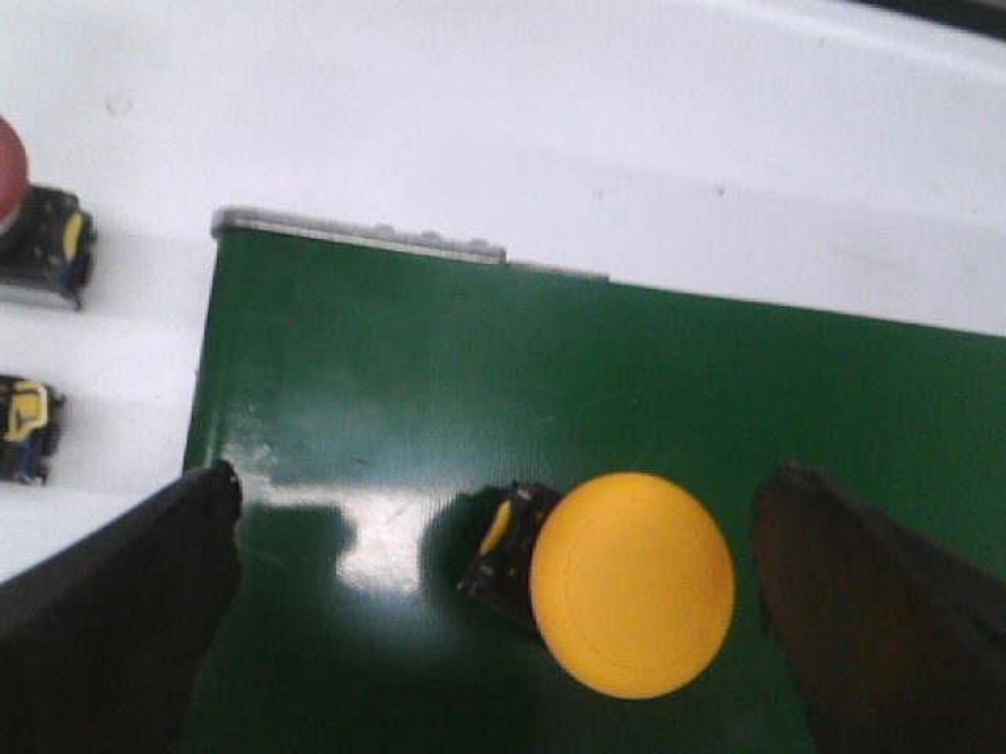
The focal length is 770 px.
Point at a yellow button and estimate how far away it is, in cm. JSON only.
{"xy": [631, 561], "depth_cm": 13.8}
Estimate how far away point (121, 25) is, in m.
0.283
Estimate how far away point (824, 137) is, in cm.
34.8
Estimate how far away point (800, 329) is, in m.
0.242
